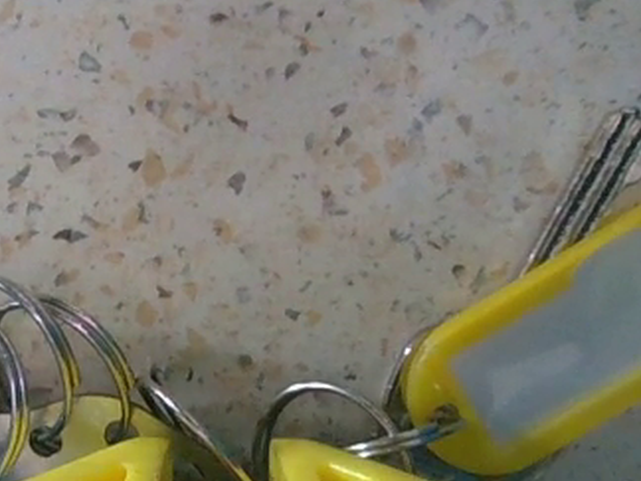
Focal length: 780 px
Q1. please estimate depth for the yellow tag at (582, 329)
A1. 103 millimetres

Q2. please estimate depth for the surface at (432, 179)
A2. 100 millimetres

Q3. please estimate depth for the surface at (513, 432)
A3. 107 millimetres

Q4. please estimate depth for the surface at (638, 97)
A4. 101 millimetres

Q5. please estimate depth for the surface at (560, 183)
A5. 102 millimetres

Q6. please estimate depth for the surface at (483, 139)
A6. 100 millimetres

